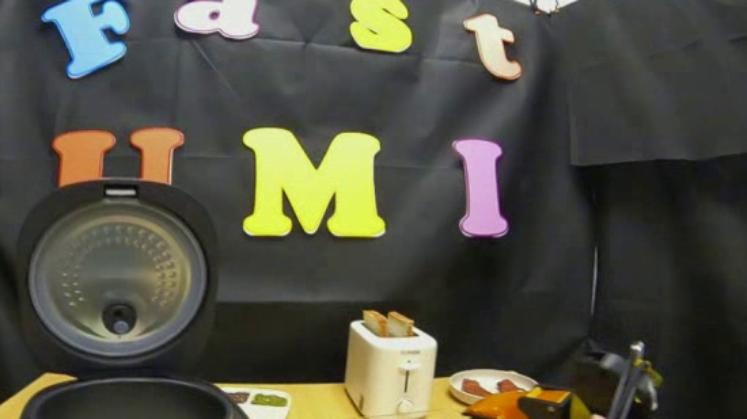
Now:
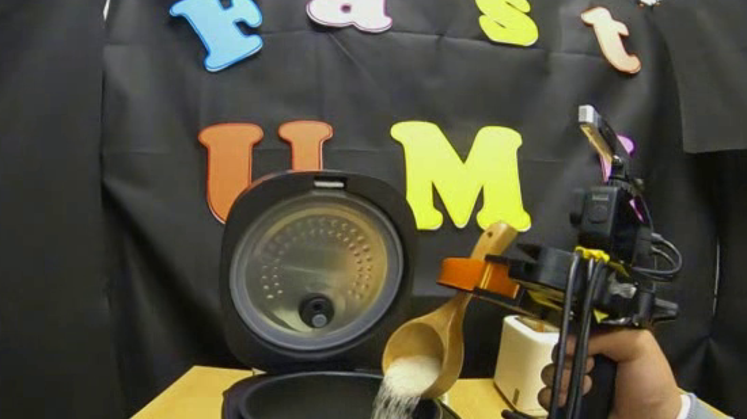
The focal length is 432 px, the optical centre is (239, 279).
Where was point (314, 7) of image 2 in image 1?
[182, 14]
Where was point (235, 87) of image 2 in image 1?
[94, 94]
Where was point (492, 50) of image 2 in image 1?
[359, 57]
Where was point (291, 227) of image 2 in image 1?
[87, 234]
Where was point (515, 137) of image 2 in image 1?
[373, 144]
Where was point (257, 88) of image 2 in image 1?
[114, 95]
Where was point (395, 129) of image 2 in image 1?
[248, 136]
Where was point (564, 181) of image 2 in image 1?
[422, 187]
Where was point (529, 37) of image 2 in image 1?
[401, 43]
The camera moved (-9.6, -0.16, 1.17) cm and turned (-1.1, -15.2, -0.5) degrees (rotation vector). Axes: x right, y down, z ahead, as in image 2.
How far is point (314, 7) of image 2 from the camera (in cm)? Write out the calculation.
In image 1: (182, 14)
Lens distortion: too large to triangulate
Depth ≈ 94.4 cm
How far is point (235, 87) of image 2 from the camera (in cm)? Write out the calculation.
In image 1: (94, 94)
Lens distortion: too large to triangulate
Depth ≈ 100.1 cm
